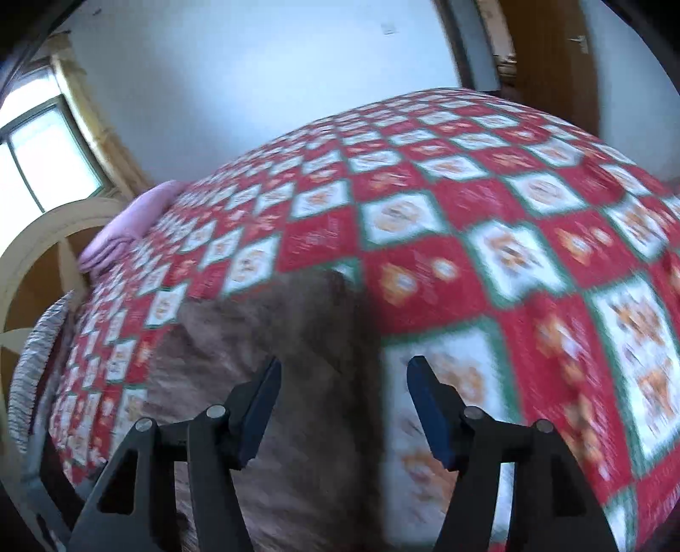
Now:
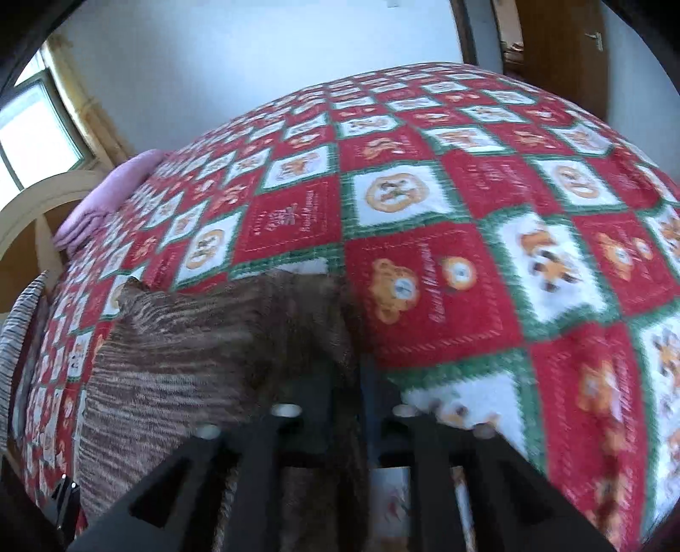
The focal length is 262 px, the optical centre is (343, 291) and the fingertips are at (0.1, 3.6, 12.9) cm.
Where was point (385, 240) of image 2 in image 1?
[391, 251]
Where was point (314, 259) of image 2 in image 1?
[341, 267]
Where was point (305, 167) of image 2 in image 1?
[327, 199]
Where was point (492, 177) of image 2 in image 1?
[473, 198]
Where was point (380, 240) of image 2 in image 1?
[387, 251]
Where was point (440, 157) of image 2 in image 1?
[433, 186]
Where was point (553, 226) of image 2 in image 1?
[519, 230]
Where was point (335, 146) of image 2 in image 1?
[350, 181]
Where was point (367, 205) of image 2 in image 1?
[376, 227]
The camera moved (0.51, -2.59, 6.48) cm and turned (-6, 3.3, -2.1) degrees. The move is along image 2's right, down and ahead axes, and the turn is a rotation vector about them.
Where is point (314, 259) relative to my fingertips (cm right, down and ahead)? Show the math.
In image 1: (341, 267)
Lens distortion: small
Without the rotation = (341, 267) rotated by (6, -3.3, 2.1) degrees = (327, 239)
Disparity in y = 239 - 259 = -20 px
Pixels from centre = 239 - 291 = -52 px
Depth = (focal length * move down - pixels from centre * move ahead) / disparity = (262 * (-2.59) - (-52) * 6.48) / (-20) = (-678.58 - (-336.96)) / (-20) = -341.62 / (-20) = 17.1 cm
Right of the camera = (x - centre x) * depth / focal length = (314 - 343) * 17.1 / 262 = -1.9 cm
Down from the camera = (y - centre y) * depth / focal length = (259 - 291) * 17.1 / 262 = -2.1 cm
Offset = (right, down, depth) - fingertips = (-1.9, -2.1, 17.1) - (0.1, 3.6, 12.9) = (-2.0, -5.7, 4.2) cm
Between the fingers? no
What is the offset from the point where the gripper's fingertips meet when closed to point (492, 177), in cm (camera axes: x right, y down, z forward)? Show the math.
In image 1: (473, 198)
Lens distortion: too large to triangulate
Estimated depth ≈ 18.4 cm
Right of the camera ≈ 13.0 cm
Down from the camera ≈ -9.9 cm
Offset = (right, down, depth) - fingertips = (13.0, -9.9, 18.4) - (0.1, 3.6, 12.9) = (12.9, -13.5, 5.5) cm
Between the fingers? no
